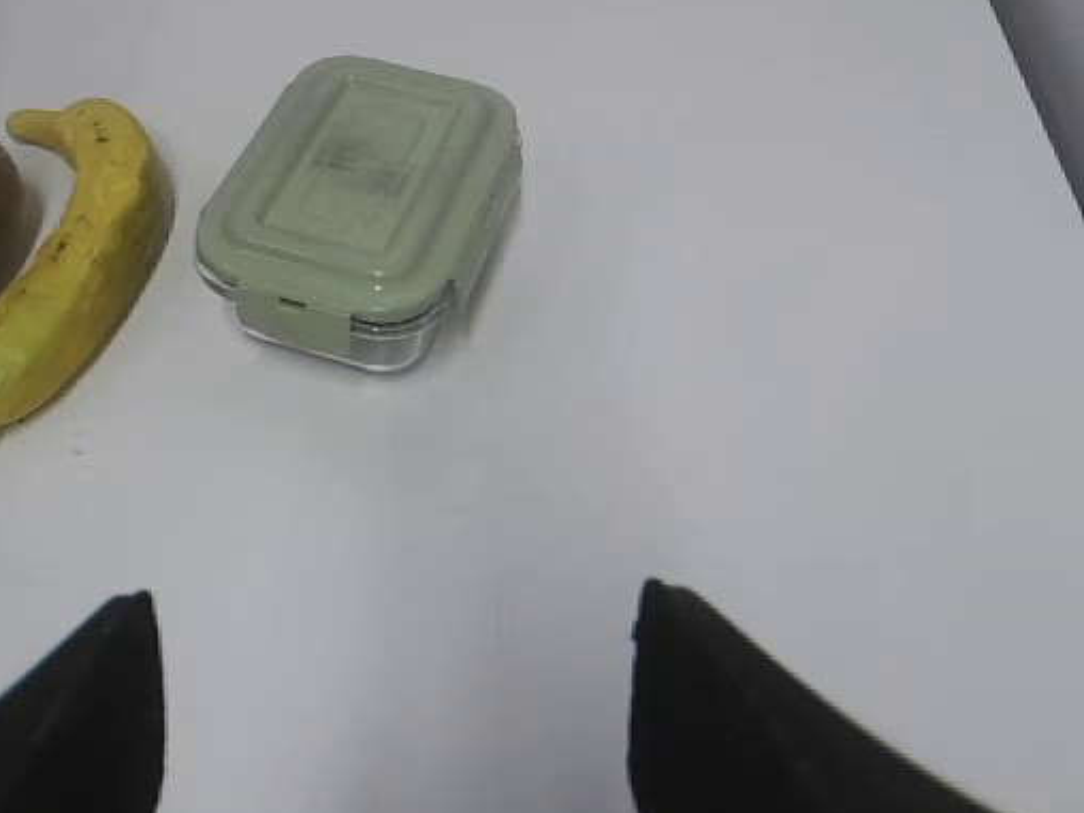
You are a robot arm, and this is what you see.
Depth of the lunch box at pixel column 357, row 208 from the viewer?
0.406 m.

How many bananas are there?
One banana

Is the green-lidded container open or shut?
Shut

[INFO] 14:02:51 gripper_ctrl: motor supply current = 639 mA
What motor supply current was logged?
The logged motor supply current was 639 mA.

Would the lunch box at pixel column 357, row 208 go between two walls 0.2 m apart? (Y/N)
Y.

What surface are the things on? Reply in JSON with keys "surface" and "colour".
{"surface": "flat tabletop", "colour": "white"}

